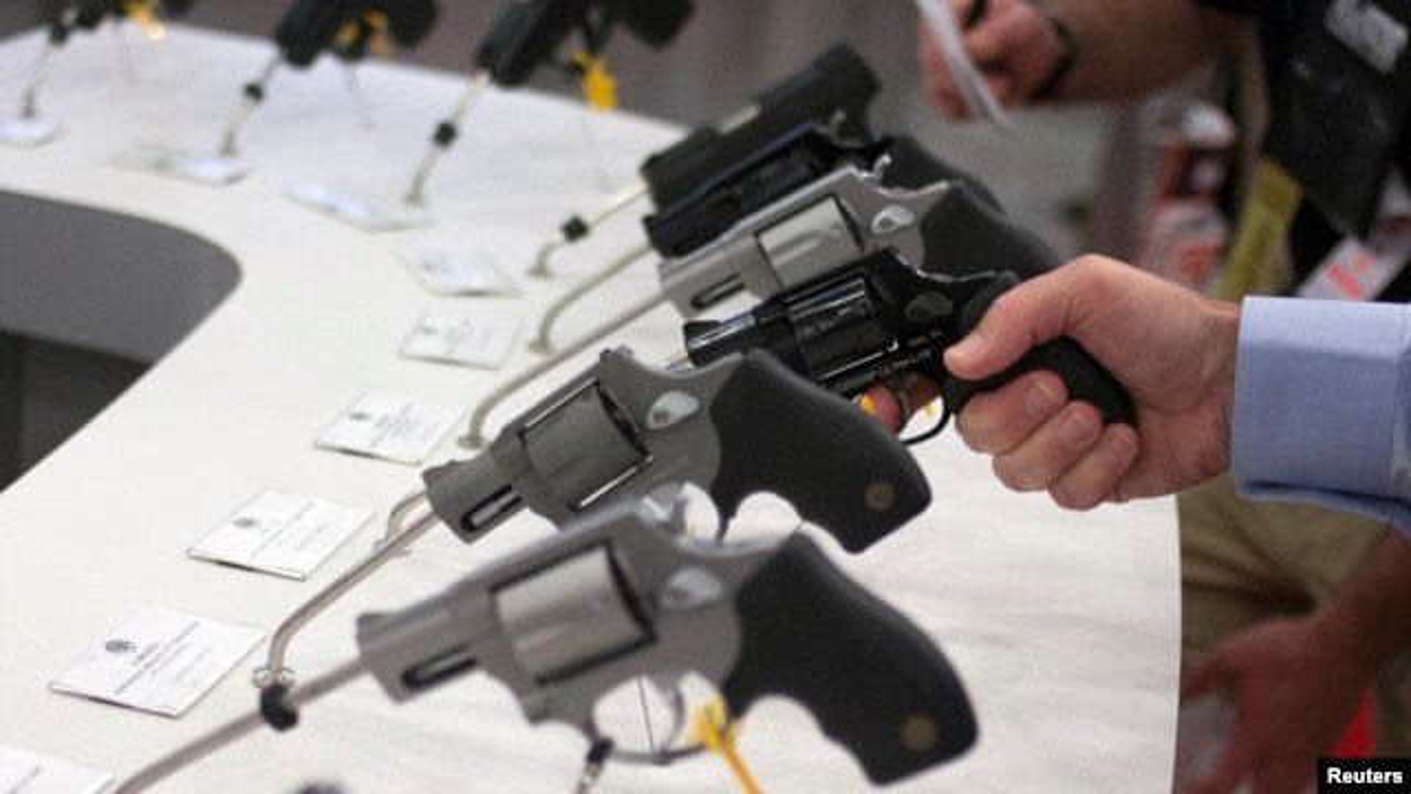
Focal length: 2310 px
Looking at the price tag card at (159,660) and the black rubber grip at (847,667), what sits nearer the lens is the black rubber grip.
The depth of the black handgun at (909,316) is 80.3 centimetres.
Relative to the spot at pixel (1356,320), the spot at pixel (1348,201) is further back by 27.3 centimetres.
